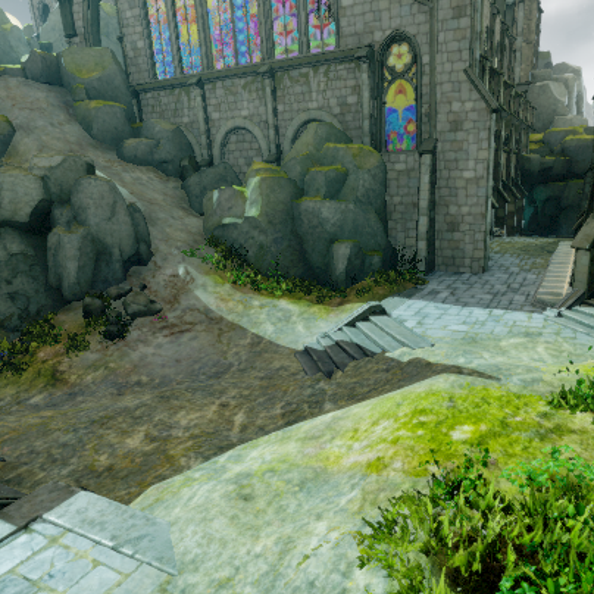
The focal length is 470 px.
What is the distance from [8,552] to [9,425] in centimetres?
709

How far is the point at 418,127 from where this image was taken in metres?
22.7

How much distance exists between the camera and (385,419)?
8268mm

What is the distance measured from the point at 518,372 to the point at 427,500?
5.53 m

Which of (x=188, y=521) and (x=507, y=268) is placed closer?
(x=188, y=521)

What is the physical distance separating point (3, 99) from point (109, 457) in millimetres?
24597

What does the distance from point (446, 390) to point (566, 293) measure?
1112 centimetres

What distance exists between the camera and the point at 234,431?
11.7 meters

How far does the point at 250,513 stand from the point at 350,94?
72.2 feet

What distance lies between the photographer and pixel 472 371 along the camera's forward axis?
9401 millimetres

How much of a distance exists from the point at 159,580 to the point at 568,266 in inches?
860

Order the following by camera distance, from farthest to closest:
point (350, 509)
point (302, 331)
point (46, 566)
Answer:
point (302, 331), point (46, 566), point (350, 509)

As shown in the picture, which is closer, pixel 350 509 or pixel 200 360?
pixel 350 509

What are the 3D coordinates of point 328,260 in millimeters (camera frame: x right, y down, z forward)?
(1603, -1638, 22176)

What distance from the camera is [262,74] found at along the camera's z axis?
84.6ft

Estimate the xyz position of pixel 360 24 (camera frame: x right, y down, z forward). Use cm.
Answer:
(324, -1311, 2318)

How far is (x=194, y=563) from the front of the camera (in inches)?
242

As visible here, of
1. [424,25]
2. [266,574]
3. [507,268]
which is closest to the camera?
[266,574]

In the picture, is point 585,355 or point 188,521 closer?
point 188,521

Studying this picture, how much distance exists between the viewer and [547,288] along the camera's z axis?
17.6m

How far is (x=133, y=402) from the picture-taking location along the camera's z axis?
537 inches

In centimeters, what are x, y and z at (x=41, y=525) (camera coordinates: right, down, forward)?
(-376, 345, 742)

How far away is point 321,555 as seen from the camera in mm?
5245
